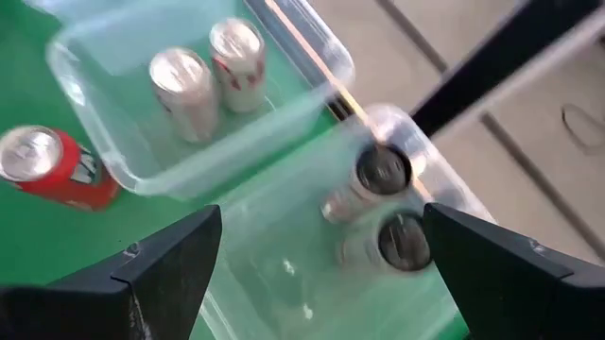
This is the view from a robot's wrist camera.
Prompt: What forward distance along the gripper's axis separates the fingertips from the silver cans at (382, 172) in centimeters?
Response: Close to 16.6 cm.

Prompt: Side offset from my fingertips to the silver cans at (382, 172) in centimeters?
Response: About 6.3 cm right.

